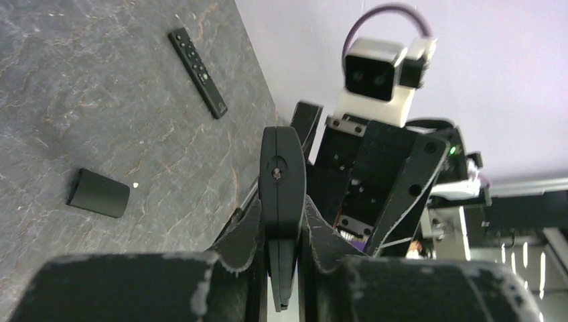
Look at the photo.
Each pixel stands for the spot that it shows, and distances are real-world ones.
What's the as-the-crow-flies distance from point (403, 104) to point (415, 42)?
Looks like 0.049 m.
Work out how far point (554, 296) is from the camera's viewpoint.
Around 3.421 m.
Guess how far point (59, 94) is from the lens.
0.285 m, roughly.
